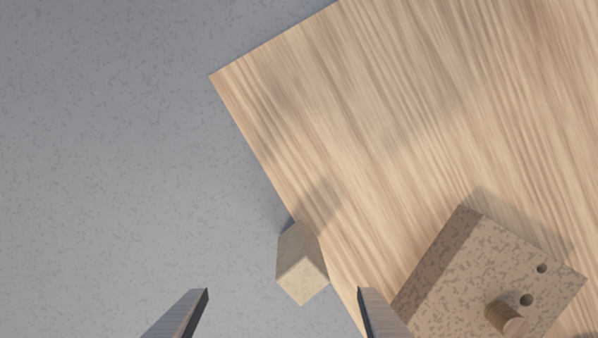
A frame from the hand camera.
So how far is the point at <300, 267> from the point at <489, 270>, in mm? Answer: 136 millimeters
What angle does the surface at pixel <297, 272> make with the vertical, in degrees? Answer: 90 degrees
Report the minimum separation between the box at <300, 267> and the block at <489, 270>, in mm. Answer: 78 millimeters
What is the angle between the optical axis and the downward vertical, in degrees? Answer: 10 degrees
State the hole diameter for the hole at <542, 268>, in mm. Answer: 8 millimeters
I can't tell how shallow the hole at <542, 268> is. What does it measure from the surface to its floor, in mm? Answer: 5 millimeters
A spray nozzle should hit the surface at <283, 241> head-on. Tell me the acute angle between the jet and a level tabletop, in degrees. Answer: 0 degrees
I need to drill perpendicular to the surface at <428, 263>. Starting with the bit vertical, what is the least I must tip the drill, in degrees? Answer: 90 degrees
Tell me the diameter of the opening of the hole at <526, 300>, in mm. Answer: 10 millimeters
